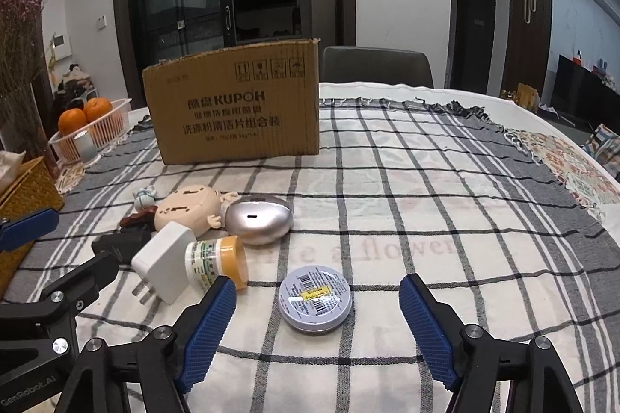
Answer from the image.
Input: If you rescaled a life-size picture of the round tin at (316, 297) to the real size of the cardboard box at (242, 102), would it get smaller?
Output: no
Input: When resizing the outline of the cardboard box at (242, 102) to match the round tin at (316, 297), would a scale factor above 1 be an error?
Output: yes
